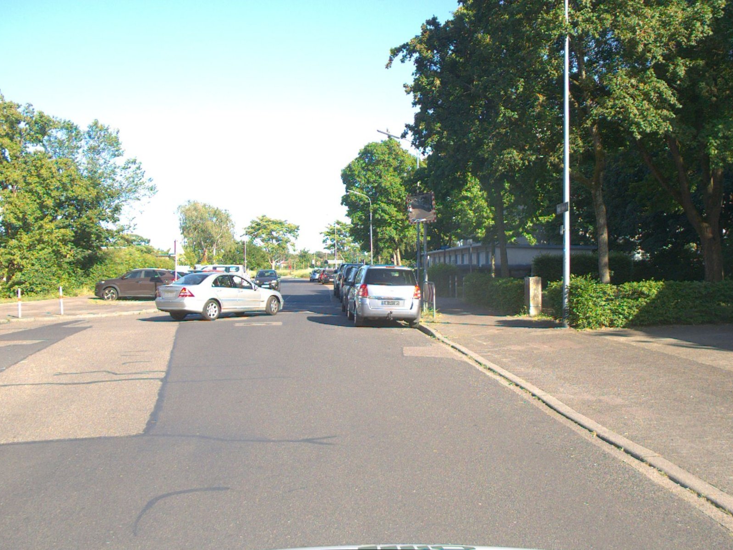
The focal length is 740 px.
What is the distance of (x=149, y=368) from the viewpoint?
10651mm

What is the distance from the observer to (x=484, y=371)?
33.1ft

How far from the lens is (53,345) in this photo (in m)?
14.1

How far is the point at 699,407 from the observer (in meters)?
7.46

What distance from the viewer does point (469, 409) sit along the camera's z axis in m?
7.44

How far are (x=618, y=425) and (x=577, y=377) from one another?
8.87 ft

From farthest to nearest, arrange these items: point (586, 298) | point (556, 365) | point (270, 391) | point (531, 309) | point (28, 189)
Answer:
point (28, 189), point (531, 309), point (586, 298), point (556, 365), point (270, 391)

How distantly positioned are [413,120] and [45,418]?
15608mm

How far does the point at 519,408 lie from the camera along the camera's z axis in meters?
7.55

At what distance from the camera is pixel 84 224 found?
136 feet

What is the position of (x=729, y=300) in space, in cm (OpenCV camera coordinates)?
(826, 56, 1670)

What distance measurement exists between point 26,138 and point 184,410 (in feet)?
121

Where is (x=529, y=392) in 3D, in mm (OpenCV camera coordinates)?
(1900, 1304, 8595)

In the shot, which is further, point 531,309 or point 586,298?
point 531,309

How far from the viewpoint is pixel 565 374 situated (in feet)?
32.2

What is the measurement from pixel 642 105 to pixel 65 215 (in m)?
33.3

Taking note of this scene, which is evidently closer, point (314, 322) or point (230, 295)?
point (314, 322)

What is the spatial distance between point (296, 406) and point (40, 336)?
10.7 m

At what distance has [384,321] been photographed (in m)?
19.3

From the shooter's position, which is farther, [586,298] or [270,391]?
[586,298]

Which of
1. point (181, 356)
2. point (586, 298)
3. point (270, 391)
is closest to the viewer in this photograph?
point (270, 391)

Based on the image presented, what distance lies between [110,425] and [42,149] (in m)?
35.5

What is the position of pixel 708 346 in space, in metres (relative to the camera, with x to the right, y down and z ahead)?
(5.32, 1.06, 11.45)
